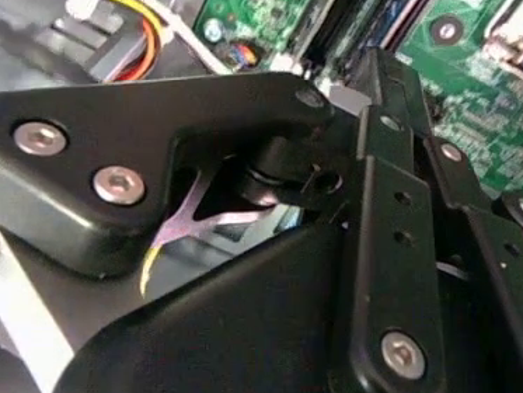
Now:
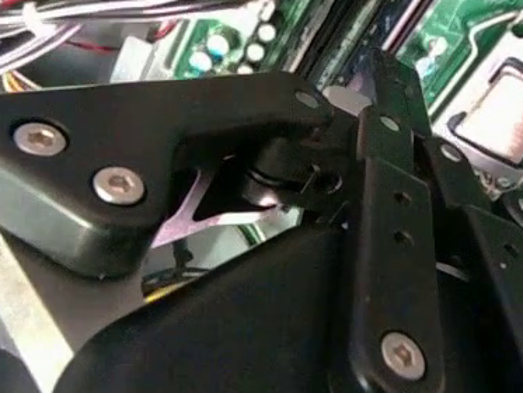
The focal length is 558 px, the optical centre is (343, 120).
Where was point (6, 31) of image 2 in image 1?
out of view
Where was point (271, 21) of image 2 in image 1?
out of view
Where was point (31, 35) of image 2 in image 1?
out of view
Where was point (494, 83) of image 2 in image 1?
out of view
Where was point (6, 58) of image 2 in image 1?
out of view
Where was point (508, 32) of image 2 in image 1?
out of view
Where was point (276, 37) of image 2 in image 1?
out of view
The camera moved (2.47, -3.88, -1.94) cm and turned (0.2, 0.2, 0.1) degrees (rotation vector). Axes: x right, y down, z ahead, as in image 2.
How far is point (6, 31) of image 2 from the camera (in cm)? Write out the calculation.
Same point in image 1: out of view, so can't triangulate
Depth: about 14.4 cm
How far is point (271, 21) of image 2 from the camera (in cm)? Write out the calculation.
Same point in image 1: out of view, so can't triangulate
Depth: about 18.7 cm
